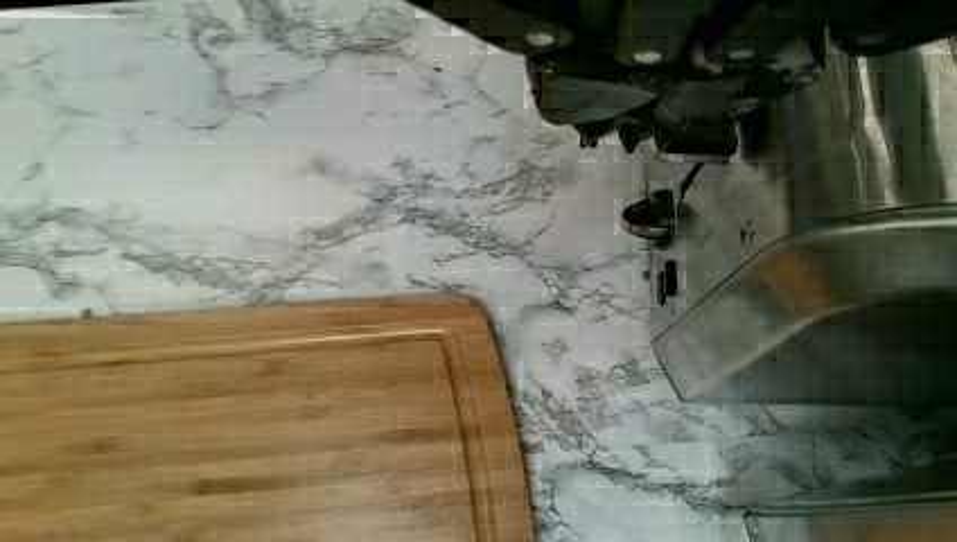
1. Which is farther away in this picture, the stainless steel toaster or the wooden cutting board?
wooden cutting board
